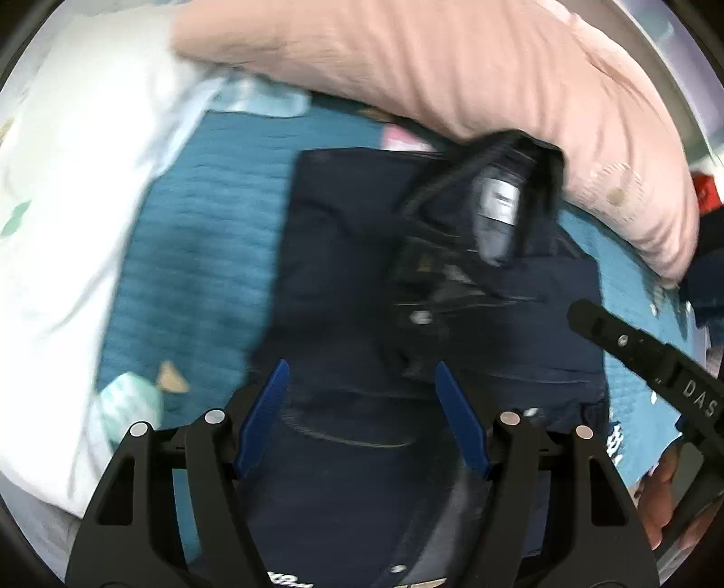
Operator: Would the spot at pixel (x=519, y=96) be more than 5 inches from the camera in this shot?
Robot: Yes.
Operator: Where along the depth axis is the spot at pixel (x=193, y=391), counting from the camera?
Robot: The depth at the spot at pixel (x=193, y=391) is 8.0 inches.
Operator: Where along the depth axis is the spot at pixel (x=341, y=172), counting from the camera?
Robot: The range from the camera to the spot at pixel (x=341, y=172) is 10.2 inches.
